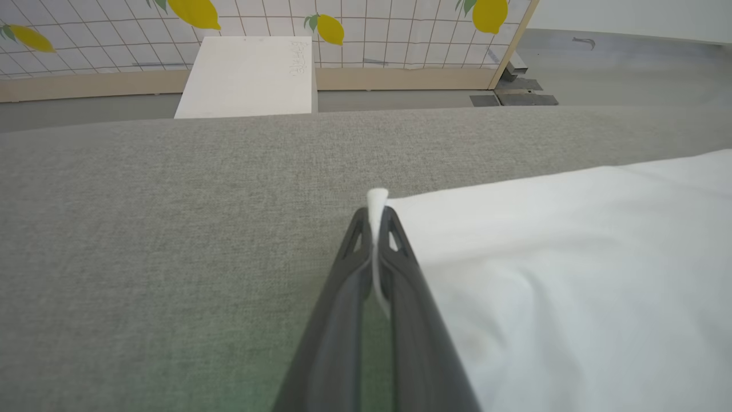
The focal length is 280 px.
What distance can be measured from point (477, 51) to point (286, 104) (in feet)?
1.53

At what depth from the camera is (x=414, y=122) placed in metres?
0.17

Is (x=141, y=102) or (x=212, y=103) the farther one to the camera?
(x=141, y=102)

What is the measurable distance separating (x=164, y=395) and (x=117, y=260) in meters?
0.06

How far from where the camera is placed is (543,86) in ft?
2.57

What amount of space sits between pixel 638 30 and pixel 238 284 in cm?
127.1

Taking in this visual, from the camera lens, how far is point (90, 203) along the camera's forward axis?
127mm

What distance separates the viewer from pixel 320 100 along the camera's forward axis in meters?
0.69

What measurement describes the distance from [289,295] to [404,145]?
99 mm

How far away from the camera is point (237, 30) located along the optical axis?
0.56 metres

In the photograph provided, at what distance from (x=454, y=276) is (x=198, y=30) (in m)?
0.68

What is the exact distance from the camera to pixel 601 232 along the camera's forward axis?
0.13 m

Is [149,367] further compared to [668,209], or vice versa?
[668,209]

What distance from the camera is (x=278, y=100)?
0.48 meters

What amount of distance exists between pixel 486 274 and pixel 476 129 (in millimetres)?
98

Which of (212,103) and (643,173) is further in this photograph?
(212,103)

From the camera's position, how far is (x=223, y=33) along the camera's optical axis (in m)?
0.56

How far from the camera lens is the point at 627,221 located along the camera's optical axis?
0.13m

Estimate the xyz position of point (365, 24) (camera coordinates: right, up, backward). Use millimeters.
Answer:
(0, 351, -572)

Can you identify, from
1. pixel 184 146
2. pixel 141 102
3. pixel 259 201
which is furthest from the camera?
pixel 141 102

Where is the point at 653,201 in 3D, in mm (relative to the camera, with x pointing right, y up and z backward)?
(155, -4, -143)

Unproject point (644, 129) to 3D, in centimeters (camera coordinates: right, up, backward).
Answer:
(19.3, 4.5, -18.4)

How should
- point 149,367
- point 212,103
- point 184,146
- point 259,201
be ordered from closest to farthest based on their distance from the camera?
point 149,367 < point 259,201 < point 184,146 < point 212,103
